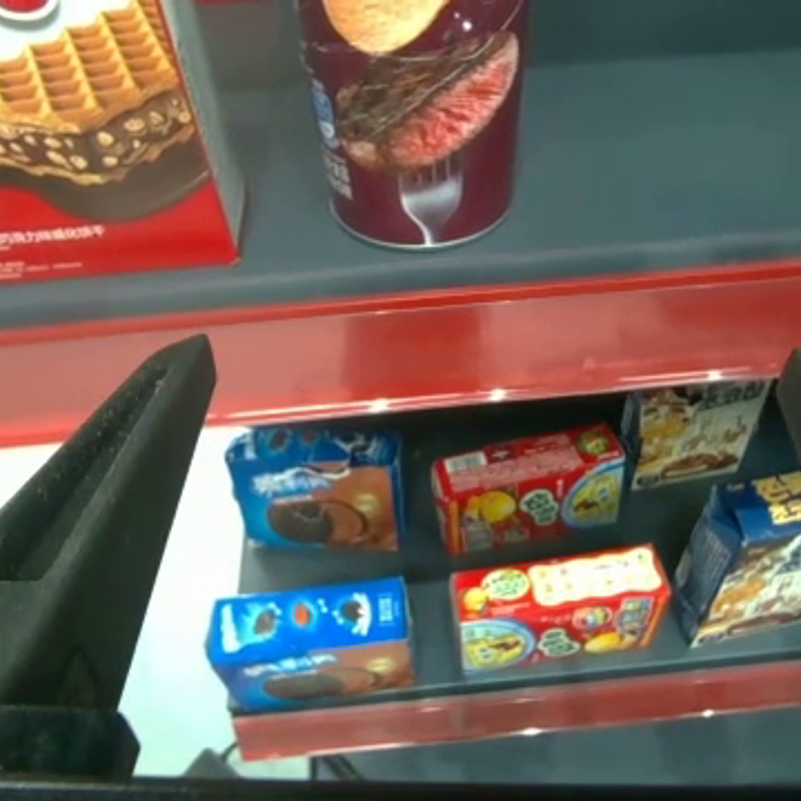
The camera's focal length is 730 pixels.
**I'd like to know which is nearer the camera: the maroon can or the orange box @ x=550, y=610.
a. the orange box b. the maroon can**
b

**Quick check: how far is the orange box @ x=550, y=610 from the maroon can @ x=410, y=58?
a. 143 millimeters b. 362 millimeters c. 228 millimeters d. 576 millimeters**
b

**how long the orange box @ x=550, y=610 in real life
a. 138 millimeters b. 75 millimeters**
a

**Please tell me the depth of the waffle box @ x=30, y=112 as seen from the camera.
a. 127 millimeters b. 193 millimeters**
b

